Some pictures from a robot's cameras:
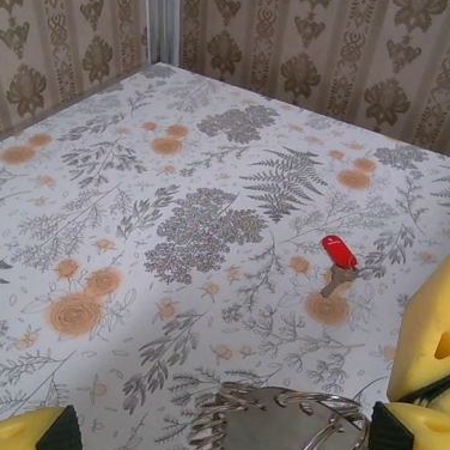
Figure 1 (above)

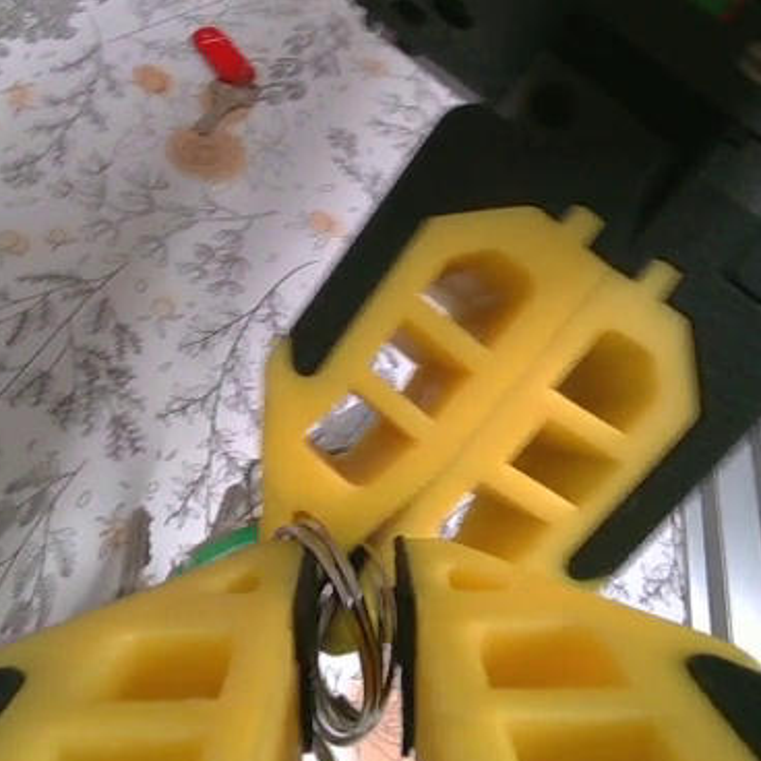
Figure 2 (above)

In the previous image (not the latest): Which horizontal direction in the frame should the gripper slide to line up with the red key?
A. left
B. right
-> B. right
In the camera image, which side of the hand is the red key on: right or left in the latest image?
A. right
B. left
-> B. left
